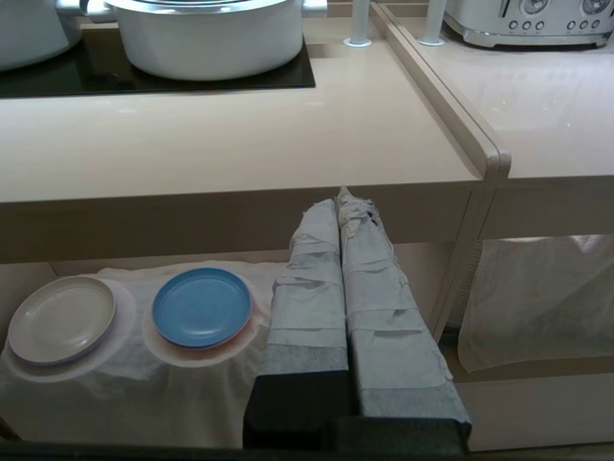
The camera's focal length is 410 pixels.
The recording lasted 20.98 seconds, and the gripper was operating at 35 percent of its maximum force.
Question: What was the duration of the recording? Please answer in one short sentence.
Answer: The recording lasted 20.98 seconds.

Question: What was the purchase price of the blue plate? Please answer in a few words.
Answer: The photo cannot show that.

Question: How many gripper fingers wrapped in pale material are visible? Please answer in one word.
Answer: Two

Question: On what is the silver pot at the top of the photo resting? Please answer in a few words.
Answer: On a black cooktop.

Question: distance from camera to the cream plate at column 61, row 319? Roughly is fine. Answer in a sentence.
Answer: Looking through the camera, the cream plate at column 61, row 319 is about 32 inches away.

